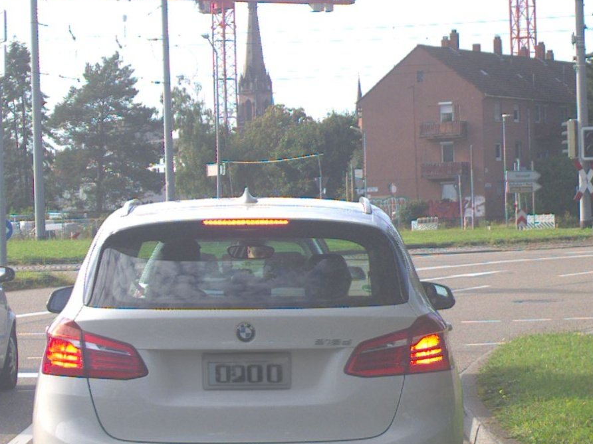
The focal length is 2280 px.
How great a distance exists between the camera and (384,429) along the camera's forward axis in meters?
8.85

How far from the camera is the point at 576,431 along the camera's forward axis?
13.3 m

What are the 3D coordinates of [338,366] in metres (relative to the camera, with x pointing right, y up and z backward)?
(0.16, -0.56, -8.90)

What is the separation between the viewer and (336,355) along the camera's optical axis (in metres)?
8.86

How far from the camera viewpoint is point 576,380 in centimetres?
1696

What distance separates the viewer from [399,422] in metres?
8.86

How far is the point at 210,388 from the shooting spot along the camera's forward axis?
29.3 ft

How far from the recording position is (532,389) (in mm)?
16778

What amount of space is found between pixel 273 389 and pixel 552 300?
25407 millimetres

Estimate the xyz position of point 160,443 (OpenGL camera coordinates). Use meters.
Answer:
(-0.53, -0.86, -8.86)

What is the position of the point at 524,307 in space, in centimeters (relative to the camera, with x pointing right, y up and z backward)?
(321, -120, -3205)

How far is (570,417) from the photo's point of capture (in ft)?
46.6

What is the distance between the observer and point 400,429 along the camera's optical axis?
29.1 ft
